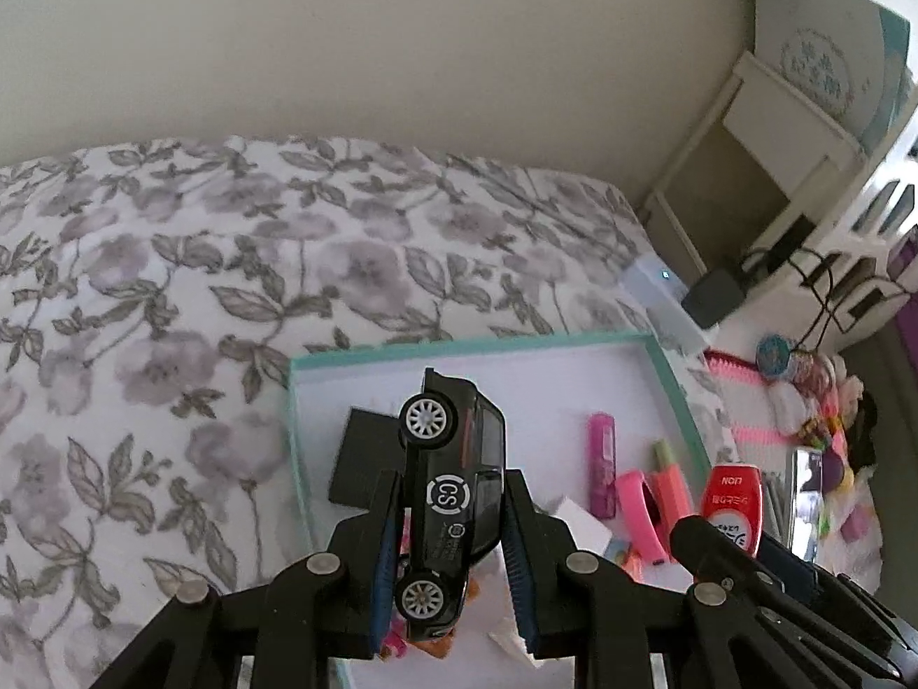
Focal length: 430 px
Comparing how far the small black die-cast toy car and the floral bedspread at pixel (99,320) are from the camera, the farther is the floral bedspread.
